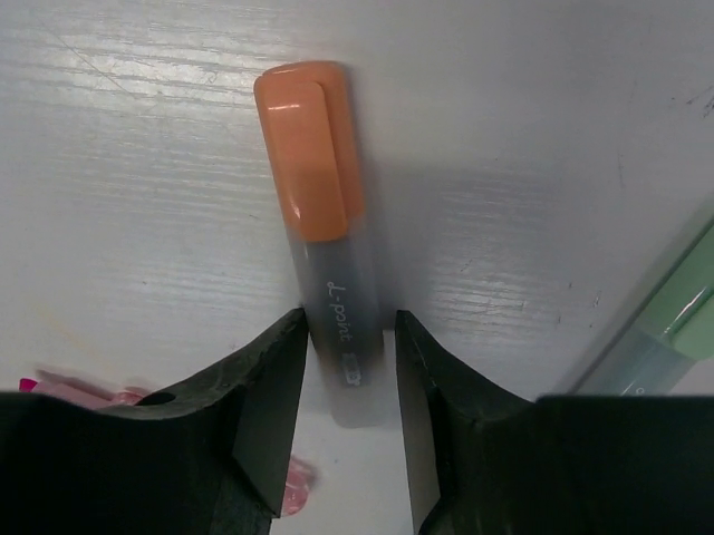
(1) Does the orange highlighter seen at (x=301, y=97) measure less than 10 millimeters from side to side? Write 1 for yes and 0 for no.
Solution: 0
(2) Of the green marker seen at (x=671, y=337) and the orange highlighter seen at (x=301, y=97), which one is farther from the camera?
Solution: green marker
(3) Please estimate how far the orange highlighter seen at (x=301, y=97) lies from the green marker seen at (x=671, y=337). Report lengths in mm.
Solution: 131
